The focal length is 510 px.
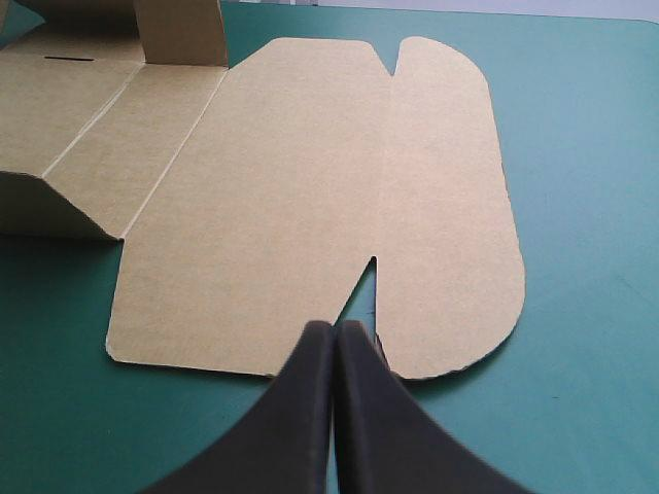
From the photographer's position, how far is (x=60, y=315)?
0.32m

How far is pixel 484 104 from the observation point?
50.6cm

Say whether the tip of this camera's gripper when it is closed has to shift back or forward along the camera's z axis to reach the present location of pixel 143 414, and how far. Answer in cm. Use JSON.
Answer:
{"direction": "forward", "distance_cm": 14.8}

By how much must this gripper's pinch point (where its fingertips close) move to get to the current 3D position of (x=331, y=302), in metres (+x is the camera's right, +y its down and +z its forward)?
(0.000, 0.018, 0.201)

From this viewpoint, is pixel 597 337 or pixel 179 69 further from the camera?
pixel 179 69

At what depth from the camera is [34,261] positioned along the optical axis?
35.1cm

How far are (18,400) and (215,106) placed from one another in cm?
31.5

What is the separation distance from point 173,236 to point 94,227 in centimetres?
5.2

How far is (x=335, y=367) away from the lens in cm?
9.8

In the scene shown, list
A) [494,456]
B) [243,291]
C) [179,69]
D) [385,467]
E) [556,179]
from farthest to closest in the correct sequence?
[179,69], [556,179], [243,291], [494,456], [385,467]

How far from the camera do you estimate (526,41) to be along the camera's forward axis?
24.27 inches

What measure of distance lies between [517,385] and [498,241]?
0.11 m

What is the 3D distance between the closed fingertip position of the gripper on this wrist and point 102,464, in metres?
0.19

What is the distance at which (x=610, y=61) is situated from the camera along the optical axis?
57.6 centimetres

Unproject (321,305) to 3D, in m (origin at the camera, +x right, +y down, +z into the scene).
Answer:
(-0.004, 0.052, 0.322)

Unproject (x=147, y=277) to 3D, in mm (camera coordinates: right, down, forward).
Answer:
(-120, 36, 340)

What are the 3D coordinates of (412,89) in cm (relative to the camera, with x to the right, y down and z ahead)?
(8.7, -13.9, 52.9)

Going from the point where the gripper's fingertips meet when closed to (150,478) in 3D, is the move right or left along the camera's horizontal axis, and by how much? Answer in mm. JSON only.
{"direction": "left", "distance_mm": 87}

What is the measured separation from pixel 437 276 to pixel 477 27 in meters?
0.43

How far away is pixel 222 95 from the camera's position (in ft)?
1.71

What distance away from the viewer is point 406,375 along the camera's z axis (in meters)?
0.28

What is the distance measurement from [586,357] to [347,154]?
0.793ft

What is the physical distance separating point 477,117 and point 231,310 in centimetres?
30.6

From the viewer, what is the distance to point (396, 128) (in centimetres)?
47.6

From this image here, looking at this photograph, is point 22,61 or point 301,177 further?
point 22,61

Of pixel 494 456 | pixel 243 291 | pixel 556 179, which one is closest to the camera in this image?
pixel 494 456

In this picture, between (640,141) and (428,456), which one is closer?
(428,456)
